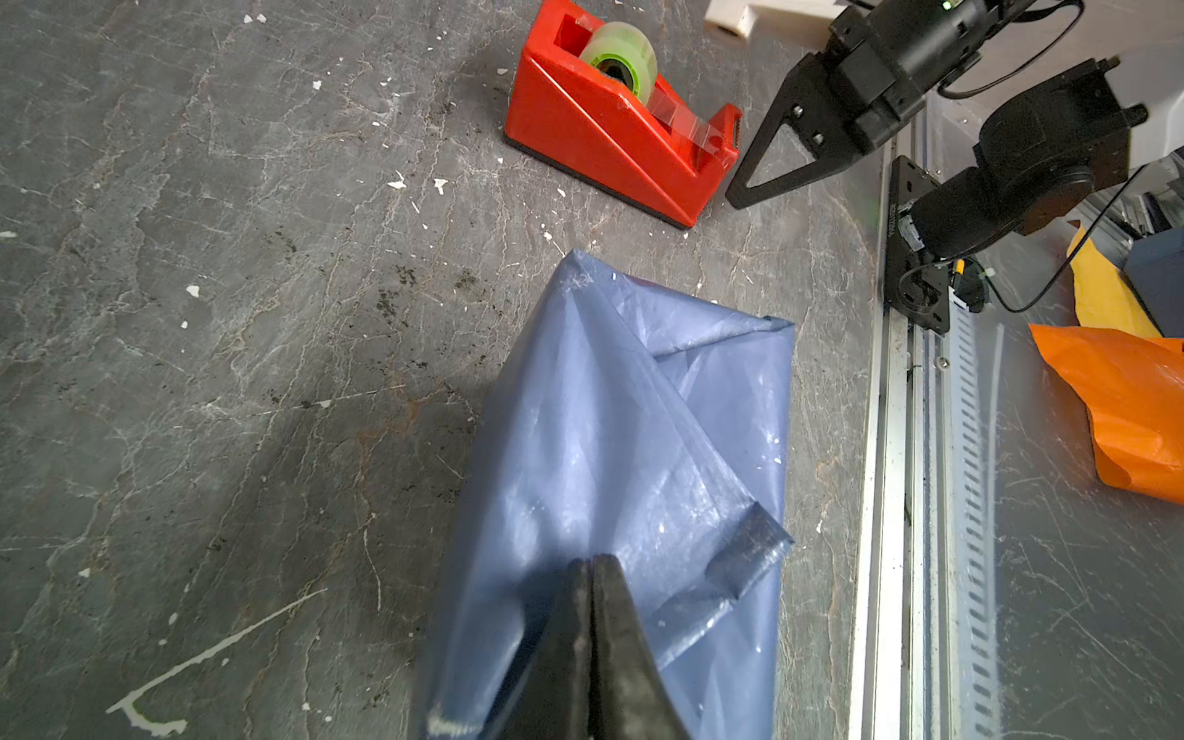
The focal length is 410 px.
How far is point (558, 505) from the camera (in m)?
0.092
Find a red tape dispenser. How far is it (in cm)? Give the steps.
Position in the image: (598, 116)
Edges: (520, 60), (733, 165)
Size in pixels = sqrt((733 - 520)**2 + (165 - 60)**2) = 237 px
Real size ~ 14.2 cm
Depth = focal length * real size / size in pixels = 410 * 14.2 / 237 = 24.6 cm
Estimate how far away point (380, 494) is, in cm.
19.3
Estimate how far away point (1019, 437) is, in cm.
38.4
